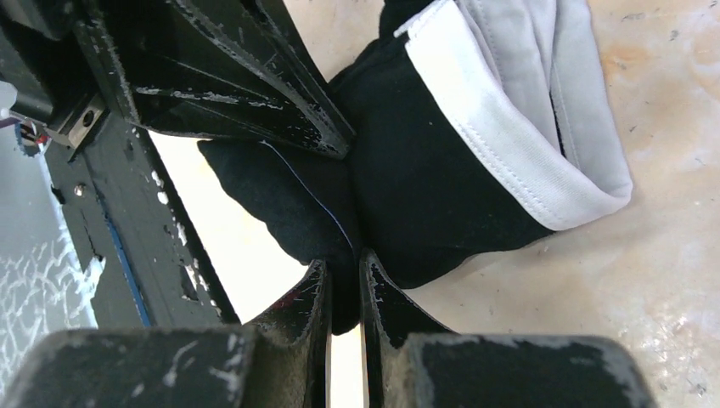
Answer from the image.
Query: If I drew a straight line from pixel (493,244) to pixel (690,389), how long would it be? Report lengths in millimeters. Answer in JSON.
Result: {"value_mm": 71}
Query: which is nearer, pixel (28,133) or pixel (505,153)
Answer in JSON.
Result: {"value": "pixel (505,153)"}
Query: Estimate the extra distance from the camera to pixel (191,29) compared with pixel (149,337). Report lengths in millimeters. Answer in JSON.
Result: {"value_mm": 73}
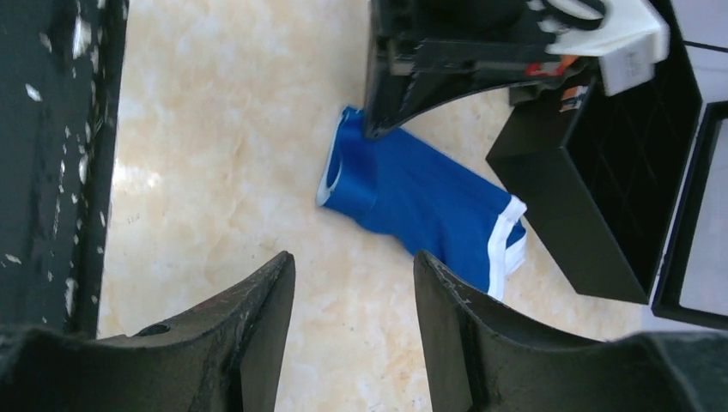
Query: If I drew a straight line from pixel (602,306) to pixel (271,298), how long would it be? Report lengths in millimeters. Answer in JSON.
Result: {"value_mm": 542}
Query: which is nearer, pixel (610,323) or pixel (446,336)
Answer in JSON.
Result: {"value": "pixel (446,336)"}
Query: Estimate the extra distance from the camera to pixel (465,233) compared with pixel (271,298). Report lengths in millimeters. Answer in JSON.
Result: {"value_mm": 197}
